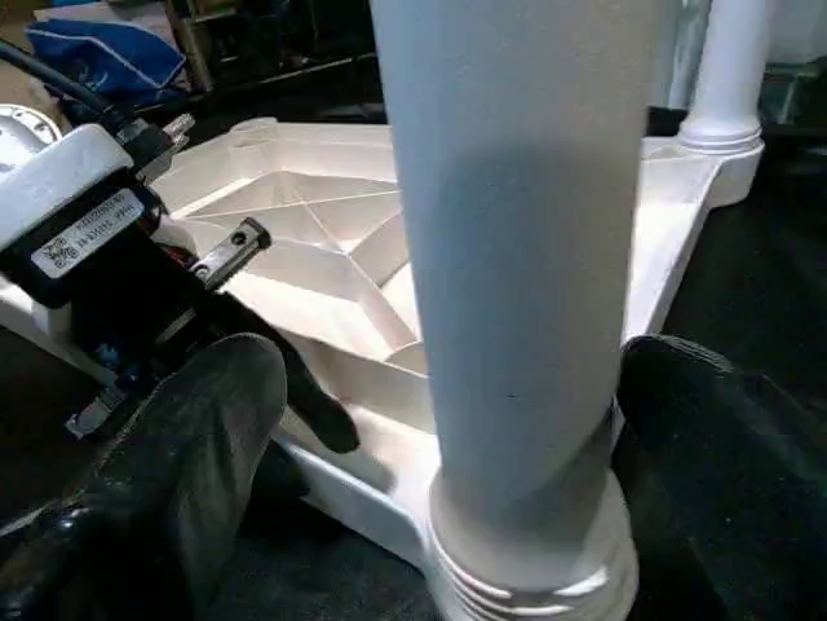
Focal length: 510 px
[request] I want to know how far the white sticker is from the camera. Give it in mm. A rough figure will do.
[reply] I'd estimate 180 mm.
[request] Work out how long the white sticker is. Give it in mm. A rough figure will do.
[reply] I make the white sticker about 42 mm.
